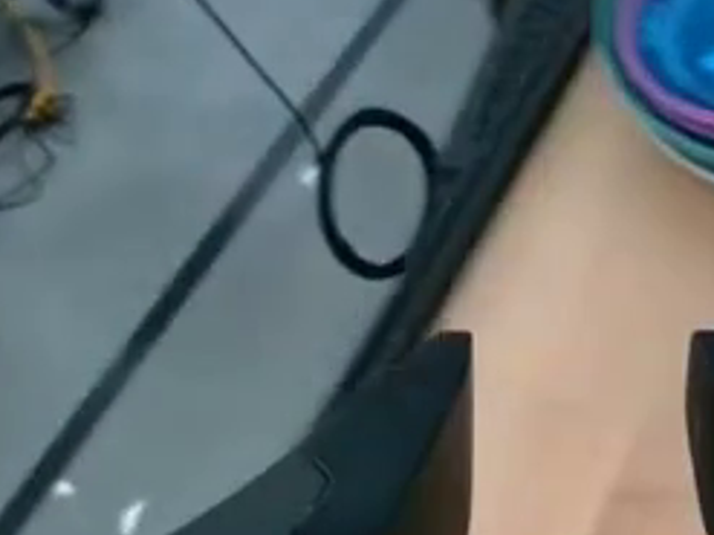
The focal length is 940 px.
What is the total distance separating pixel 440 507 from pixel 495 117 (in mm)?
433

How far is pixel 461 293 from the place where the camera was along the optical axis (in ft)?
1.485

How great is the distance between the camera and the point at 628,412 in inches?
14.84

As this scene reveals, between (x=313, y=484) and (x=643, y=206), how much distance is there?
1.288 feet

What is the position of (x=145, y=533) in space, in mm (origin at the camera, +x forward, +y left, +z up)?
(1665, 344, -445)

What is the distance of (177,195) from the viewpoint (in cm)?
221.2

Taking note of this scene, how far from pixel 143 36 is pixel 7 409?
1178mm

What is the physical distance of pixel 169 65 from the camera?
8.485ft

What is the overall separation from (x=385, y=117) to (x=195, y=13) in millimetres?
1278

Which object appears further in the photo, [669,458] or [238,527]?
[669,458]

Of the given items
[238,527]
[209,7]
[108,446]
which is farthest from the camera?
[209,7]

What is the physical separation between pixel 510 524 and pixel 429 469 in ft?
1.034

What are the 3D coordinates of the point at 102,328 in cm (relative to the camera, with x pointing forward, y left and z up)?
(204.2, 51.1, -12.2)

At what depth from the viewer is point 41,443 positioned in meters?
1.914

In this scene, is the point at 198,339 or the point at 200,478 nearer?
the point at 200,478

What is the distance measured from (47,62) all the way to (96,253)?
0.899 metres

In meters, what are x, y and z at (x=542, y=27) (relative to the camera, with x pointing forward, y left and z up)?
(0.566, -0.115, 0.149)

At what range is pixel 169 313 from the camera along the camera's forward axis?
1980 millimetres

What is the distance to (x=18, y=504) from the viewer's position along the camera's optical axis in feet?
6.030

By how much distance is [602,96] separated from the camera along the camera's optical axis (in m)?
0.488

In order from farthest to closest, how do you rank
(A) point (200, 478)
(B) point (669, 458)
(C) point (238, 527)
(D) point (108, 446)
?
(D) point (108, 446) → (A) point (200, 478) → (B) point (669, 458) → (C) point (238, 527)

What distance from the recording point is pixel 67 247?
2268 millimetres

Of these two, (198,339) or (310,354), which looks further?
(198,339)
